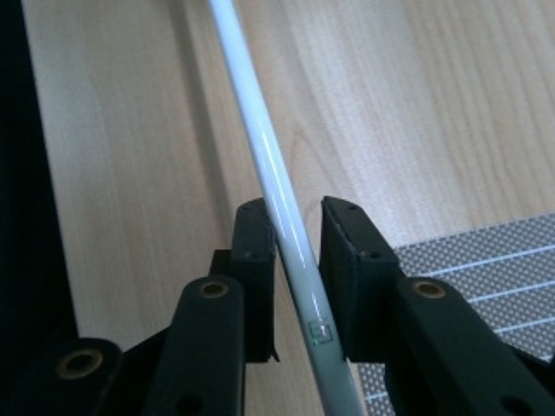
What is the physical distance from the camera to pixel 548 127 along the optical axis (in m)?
0.153

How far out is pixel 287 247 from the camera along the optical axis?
0.292ft

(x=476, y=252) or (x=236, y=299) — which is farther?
(x=476, y=252)

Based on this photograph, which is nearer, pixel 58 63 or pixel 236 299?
pixel 236 299

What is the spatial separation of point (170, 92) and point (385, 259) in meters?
0.115

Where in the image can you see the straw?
(261,130)

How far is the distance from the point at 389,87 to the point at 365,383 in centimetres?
11.3

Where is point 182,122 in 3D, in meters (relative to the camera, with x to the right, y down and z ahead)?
(-0.038, -0.034, 0.150)

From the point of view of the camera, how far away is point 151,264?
0.142 meters

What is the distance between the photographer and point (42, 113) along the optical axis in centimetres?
14.9

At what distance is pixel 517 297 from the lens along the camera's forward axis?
0.472 feet

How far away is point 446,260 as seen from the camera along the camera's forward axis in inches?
5.71

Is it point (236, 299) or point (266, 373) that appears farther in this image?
point (266, 373)

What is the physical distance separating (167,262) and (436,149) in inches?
4.48

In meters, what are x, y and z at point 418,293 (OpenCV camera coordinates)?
(0.026, 0.016, 0.069)

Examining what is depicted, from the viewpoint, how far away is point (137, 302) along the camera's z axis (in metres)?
0.140

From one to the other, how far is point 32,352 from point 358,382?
0.429 feet

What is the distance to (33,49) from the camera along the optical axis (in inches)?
5.99
